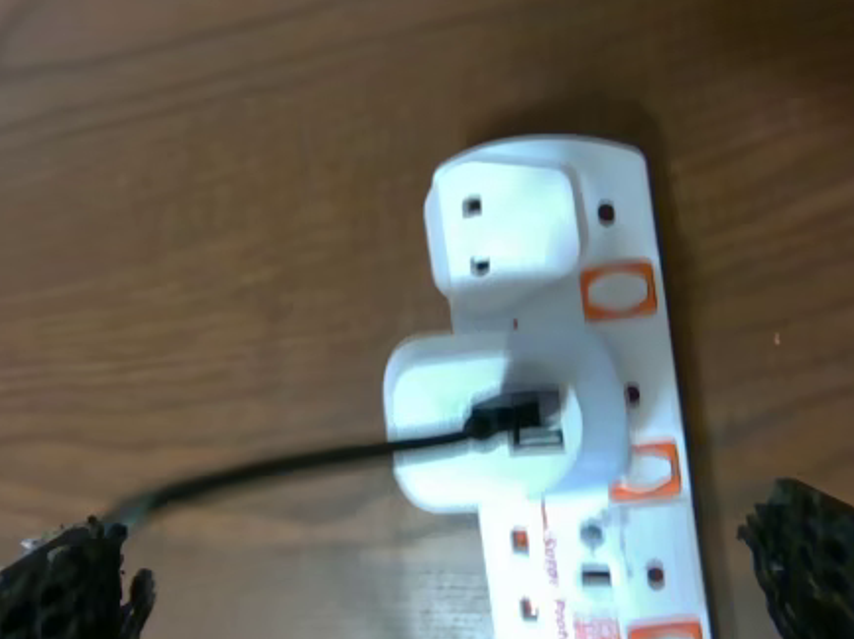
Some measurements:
Along where the gripper points, the separation between its tips and the white socket strip near (591, 543) is 7.9 cm.
The forward distance from the fingertips along the approach axis to the plug near (504, 211) is 12.0 cm.
To point straight at the plug near (504, 211), the robot's hand shifts in its camera picture up.
The distance from the fingertips to the white adapter near (451, 368) is 8.4 cm.
The white socket strip near (591, 543) lies to the gripper's right.
